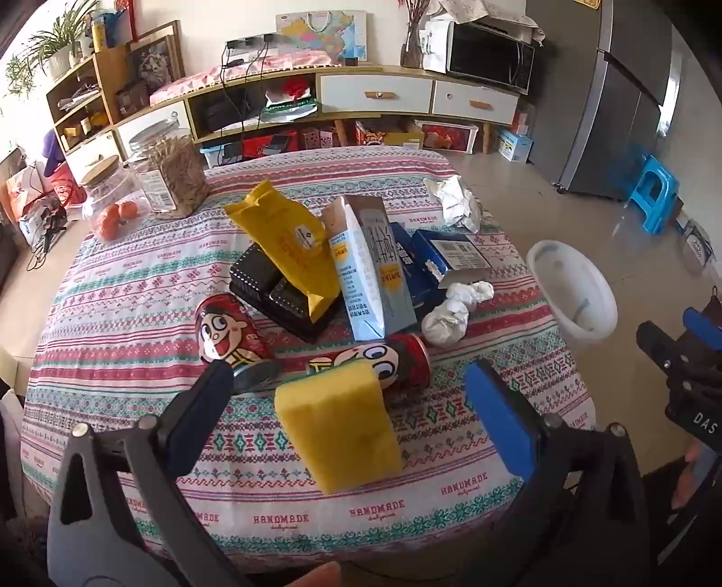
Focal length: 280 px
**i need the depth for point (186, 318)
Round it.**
26 cm

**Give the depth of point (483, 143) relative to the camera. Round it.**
121 cm

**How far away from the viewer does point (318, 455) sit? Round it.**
14 cm

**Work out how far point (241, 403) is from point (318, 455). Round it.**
10 cm

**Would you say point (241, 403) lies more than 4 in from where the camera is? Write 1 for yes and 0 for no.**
1

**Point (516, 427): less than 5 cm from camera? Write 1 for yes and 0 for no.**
0

